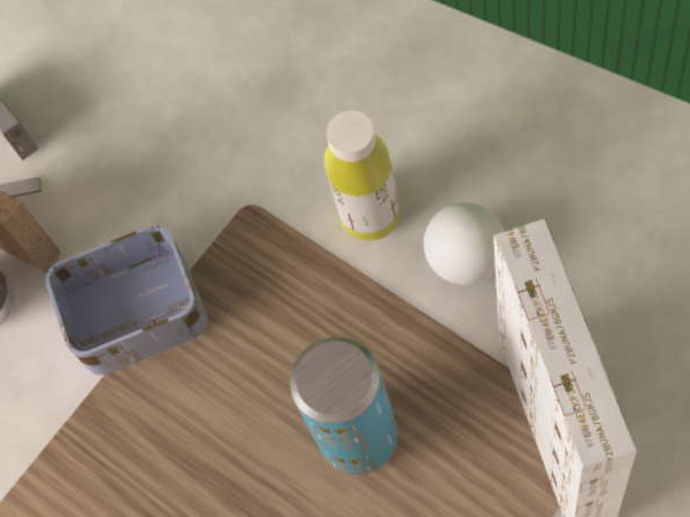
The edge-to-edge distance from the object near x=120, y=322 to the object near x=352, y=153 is 11.2 centimetres.
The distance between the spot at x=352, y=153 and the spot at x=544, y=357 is 20.6 centimetres.
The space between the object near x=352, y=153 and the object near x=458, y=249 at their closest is 2.8 centimetres.
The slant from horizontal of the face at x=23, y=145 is 90°.
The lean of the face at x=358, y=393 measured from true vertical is 90°.
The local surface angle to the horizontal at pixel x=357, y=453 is 90°.
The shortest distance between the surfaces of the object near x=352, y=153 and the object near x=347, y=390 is 11.7 centimetres.
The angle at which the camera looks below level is 67°.
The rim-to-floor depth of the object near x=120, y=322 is 4.2 centimetres.
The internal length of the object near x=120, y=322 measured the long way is 8.5 centimetres.
